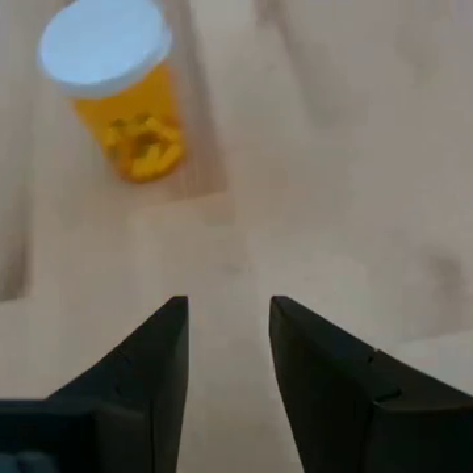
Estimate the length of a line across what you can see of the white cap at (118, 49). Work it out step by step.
True size ≈ 4.7 cm
Opposite edges: (40, 49), (170, 49)
Size in pixels = 170 - 40 = 130 px
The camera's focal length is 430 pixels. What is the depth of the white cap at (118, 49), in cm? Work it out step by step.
Depth = focal length * true size / size in pixels = 430 * 4.7 / 130 = 15.5 cm
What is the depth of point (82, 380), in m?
0.06
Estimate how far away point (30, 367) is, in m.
0.17
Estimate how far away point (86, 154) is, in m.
0.21
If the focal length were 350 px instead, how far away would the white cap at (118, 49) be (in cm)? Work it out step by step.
Depth = focal length * true size / size in pixels = 350 * 4.7 / 130 = 12.7 cm
